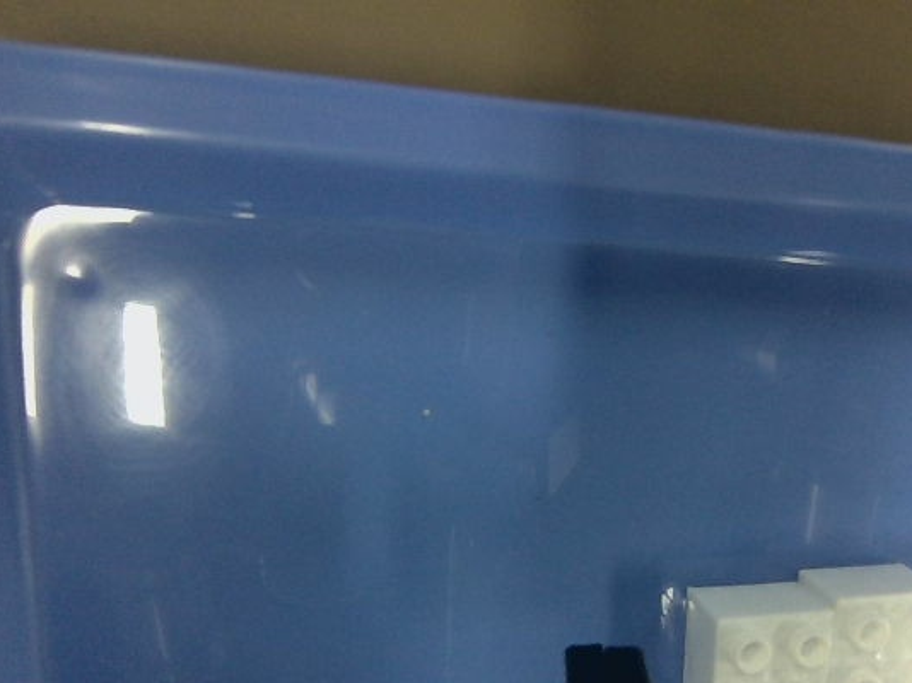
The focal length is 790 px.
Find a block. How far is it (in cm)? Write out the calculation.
Pixel: (759, 641)
Edge pixels: (685, 659), (829, 659)
Apparent size = 829 − 685 = 144 px
Physical size ≈ 3.5 cm
Distance from the camera = focal length × physical size / apparent size = 790 × 3.5 / 144 = 19.2 cm
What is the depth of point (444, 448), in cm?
18.8
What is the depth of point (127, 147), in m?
0.136
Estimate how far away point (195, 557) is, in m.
0.181
